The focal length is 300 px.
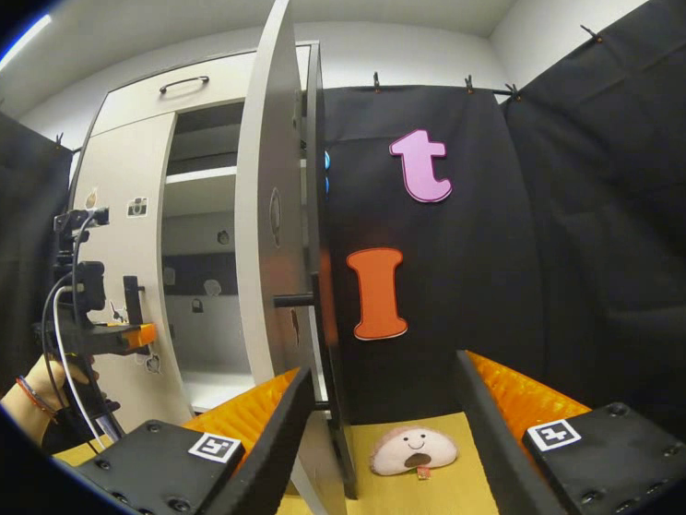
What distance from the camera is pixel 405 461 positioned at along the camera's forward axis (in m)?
0.241

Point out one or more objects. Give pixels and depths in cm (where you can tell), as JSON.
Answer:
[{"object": "handle", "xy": [185, 84], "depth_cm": 19.4}, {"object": "wooden floor", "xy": [419, 512]}]

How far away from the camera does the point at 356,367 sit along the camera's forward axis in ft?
1.230

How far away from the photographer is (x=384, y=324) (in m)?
0.376

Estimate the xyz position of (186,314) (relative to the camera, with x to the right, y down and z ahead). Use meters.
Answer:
(-0.191, 0.079, 0.317)

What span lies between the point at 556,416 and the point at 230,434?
105 mm

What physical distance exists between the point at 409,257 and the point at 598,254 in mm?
252

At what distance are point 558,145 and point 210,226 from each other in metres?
0.460

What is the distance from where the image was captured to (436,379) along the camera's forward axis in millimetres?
366

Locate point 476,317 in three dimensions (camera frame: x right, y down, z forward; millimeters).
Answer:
(178, 95, 362)

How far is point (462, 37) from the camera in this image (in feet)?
2.155

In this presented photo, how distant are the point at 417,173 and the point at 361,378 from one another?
12.93 inches

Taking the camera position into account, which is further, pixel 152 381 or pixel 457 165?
pixel 457 165

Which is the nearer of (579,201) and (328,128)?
(579,201)

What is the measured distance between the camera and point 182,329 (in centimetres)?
31.8

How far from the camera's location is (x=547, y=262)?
0.342 metres

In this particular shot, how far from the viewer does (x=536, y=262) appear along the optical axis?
346mm

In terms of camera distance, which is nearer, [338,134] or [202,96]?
[202,96]
